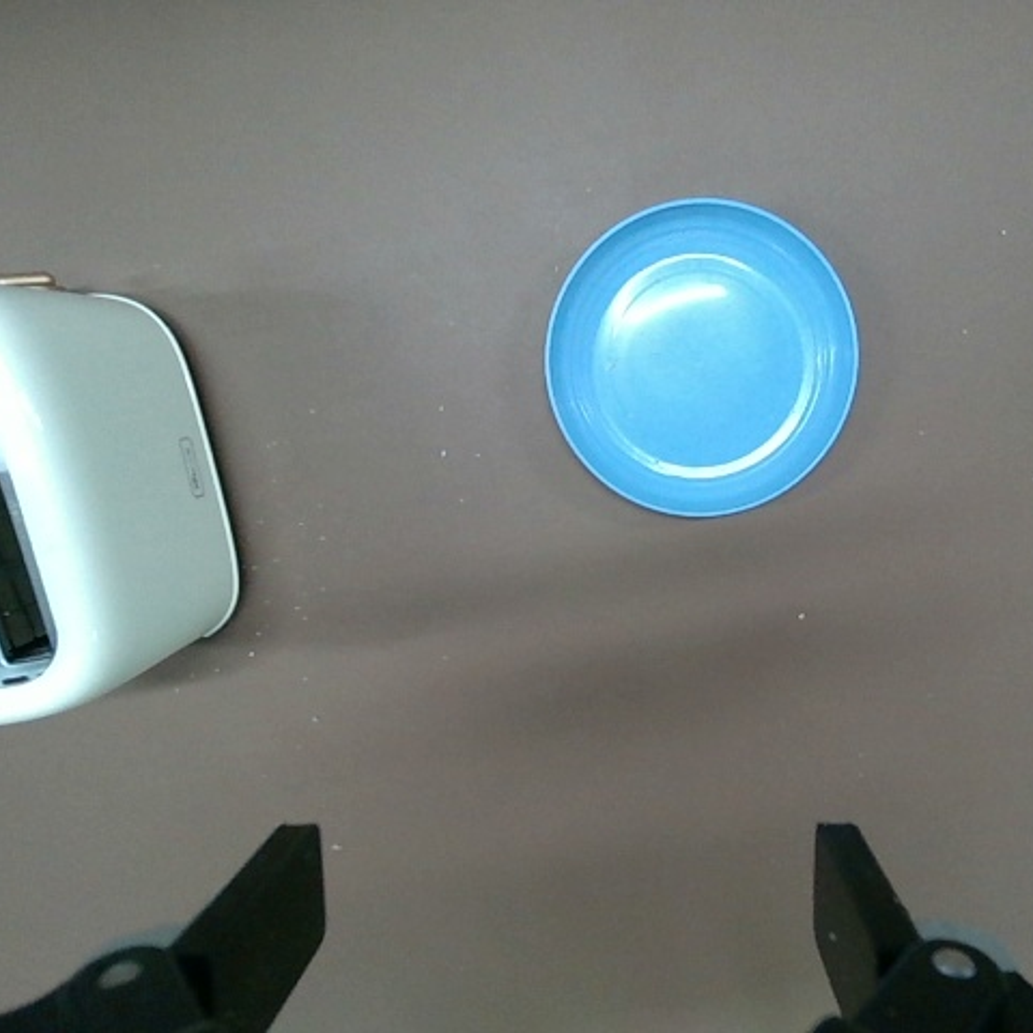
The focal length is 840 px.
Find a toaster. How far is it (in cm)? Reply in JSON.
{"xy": [85, 564], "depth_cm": 41.5}
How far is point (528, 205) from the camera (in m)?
0.534
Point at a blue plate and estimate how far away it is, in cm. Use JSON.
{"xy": [700, 343], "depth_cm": 54.2}
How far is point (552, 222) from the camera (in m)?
0.536
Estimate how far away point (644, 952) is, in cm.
63.2
